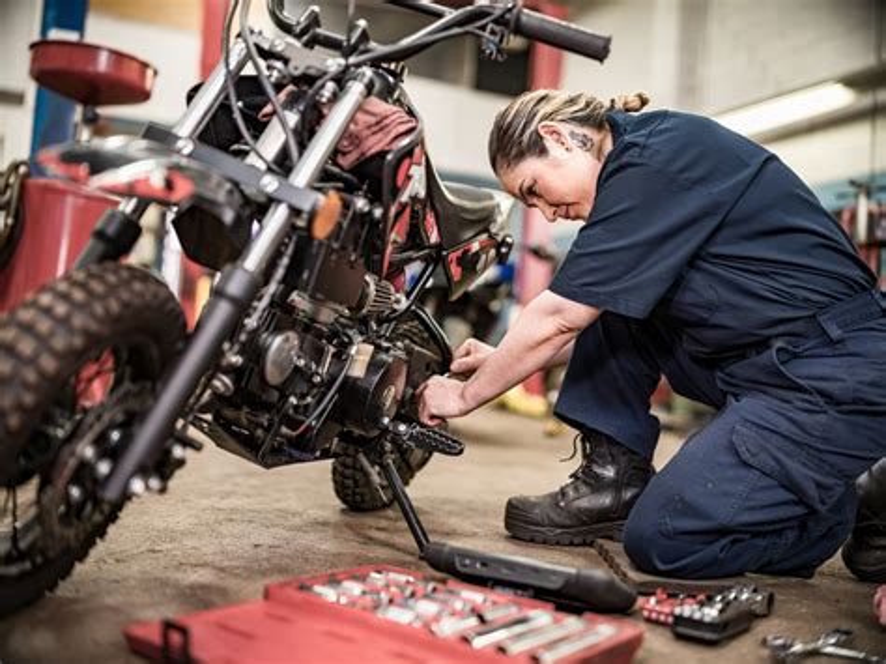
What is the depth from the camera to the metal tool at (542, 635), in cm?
100.3
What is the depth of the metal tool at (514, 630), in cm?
102.7
